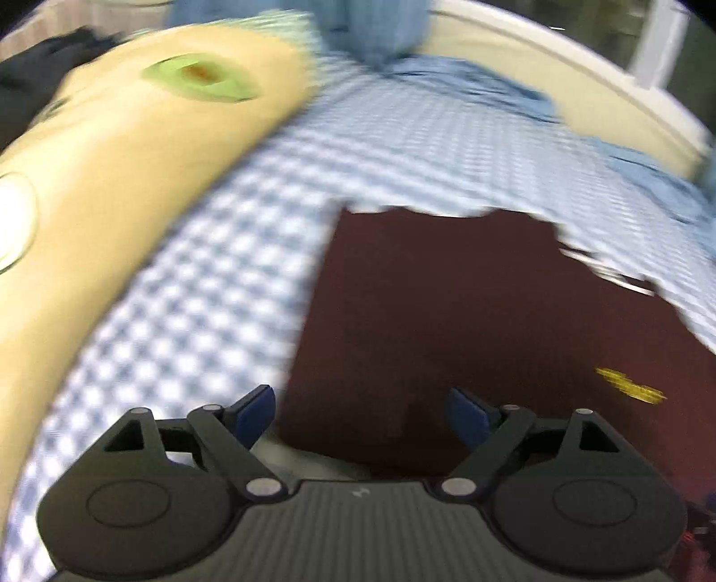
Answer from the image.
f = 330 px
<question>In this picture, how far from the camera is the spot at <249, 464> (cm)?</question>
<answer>6.7</answer>
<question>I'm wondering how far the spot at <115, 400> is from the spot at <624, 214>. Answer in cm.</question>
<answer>85.9</answer>
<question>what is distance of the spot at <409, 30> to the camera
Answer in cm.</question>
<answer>74.9</answer>
